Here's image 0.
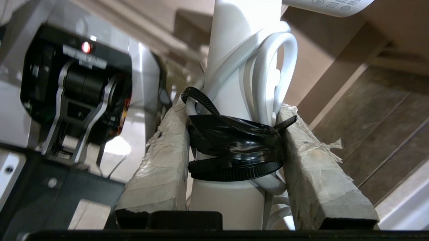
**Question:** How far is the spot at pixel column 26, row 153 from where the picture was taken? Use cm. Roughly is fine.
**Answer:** 37 centimeters

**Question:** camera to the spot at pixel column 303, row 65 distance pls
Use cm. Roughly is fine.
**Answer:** 68 centimeters

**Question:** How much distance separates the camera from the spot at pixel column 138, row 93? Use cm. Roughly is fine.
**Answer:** 71 centimeters

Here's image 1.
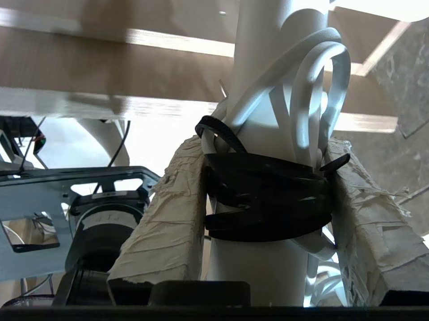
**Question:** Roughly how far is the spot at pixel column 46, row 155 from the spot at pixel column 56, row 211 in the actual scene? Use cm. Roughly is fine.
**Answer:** 37 centimeters

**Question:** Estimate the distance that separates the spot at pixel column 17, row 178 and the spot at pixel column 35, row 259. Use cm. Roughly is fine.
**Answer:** 12 centimeters

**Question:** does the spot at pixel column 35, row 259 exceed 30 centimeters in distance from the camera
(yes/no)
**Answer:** Yes

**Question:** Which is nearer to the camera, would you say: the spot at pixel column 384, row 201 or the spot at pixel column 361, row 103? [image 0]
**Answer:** The spot at pixel column 384, row 201

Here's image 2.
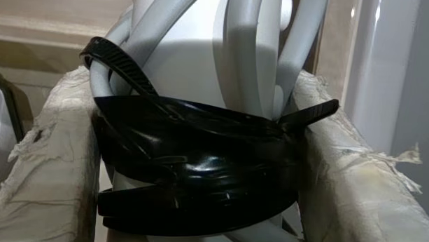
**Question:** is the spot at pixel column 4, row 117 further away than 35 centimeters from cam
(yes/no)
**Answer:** Yes

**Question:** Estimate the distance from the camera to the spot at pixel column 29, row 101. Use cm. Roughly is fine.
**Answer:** 107 centimeters

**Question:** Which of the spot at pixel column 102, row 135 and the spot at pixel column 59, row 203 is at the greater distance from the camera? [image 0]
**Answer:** The spot at pixel column 102, row 135

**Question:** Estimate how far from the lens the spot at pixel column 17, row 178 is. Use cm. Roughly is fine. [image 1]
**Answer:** 36 centimeters

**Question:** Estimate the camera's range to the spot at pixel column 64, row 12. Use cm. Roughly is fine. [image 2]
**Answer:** 83 centimeters

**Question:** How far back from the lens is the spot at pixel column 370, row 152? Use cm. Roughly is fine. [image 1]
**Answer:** 49 centimeters

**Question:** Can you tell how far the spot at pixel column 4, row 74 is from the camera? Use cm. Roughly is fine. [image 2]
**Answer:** 104 centimeters

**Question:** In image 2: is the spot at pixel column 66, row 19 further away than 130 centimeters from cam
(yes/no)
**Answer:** No

